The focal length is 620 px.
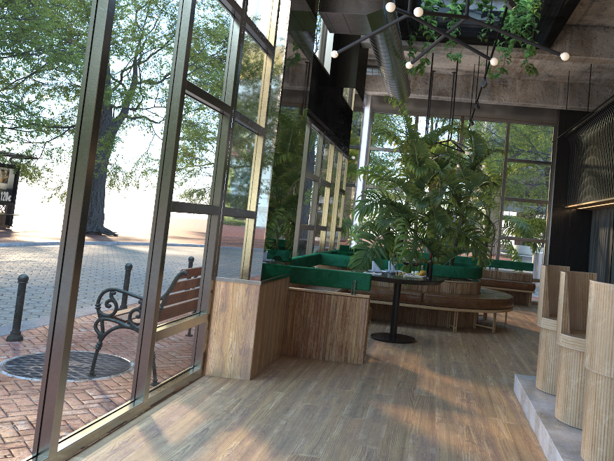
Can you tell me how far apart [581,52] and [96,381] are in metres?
7.61

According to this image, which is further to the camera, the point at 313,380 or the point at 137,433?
the point at 313,380

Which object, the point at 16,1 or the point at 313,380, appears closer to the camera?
the point at 16,1

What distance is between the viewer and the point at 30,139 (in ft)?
9.43

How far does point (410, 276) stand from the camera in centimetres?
719

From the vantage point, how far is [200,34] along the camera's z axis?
14.7ft

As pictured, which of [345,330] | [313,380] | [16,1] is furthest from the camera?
[345,330]

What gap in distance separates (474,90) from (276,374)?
8393 mm

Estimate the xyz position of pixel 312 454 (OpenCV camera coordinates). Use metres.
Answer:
(0.04, 1.25, 3.63)

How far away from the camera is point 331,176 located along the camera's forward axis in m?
9.05

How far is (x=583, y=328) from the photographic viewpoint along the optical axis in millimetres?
4234

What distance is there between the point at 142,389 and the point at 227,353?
3.44 ft

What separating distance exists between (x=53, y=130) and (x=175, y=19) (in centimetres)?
142

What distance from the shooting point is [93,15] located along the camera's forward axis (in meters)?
3.20

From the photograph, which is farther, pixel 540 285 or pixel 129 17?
pixel 540 285

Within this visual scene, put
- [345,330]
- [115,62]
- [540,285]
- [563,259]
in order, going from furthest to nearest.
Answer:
[563,259], [345,330], [540,285], [115,62]

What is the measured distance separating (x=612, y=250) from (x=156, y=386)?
28.0 feet

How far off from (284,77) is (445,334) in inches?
171

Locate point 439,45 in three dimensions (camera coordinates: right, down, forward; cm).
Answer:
(190, -269, 874)

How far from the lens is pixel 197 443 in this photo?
370 centimetres

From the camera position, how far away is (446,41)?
8607 mm

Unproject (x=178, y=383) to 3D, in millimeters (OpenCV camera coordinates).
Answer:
(-905, 1086, 4719)

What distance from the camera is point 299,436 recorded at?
12.8 ft
